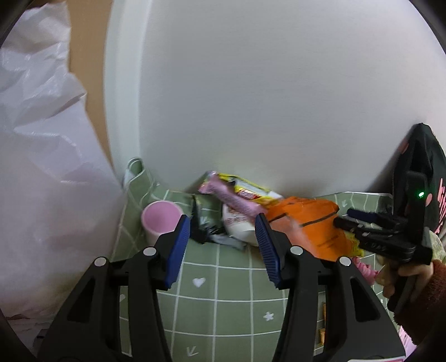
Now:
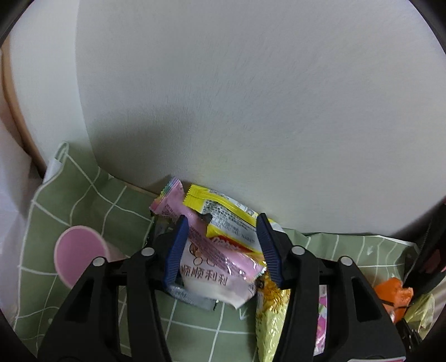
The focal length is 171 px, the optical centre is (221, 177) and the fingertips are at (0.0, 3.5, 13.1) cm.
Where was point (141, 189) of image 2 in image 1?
[178, 190]
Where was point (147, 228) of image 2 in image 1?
[190, 209]
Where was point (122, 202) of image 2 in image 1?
[168, 198]
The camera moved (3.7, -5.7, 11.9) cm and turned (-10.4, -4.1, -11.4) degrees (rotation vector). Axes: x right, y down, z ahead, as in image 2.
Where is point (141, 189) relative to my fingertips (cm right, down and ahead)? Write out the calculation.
Match in image 1: (178, 190)
Lens distortion: too large to triangulate
Depth ≈ 17.1 cm
Right of the camera ≈ -8.7 cm
Down from the camera ≈ 1.2 cm
Offset = (right, down, depth) - fingertips = (-8.7, 1.2, 17.1) - (0.0, 3.5, 13.1) = (-8.7, -2.3, 4.0) cm
Is that point where the fingertips would close? no
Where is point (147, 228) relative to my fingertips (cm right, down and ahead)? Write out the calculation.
Match in image 1: (190, 209)
Lens distortion: too large to triangulate
Depth ≈ 15.1 cm
Right of the camera ≈ -7.2 cm
Down from the camera ≈ 5.0 cm
Offset = (right, down, depth) - fingertips = (-7.2, 5.0, 15.1) - (0.0, 3.5, 13.1) = (-7.2, 1.5, 2.0) cm
Is that point where the fingertips would close? no
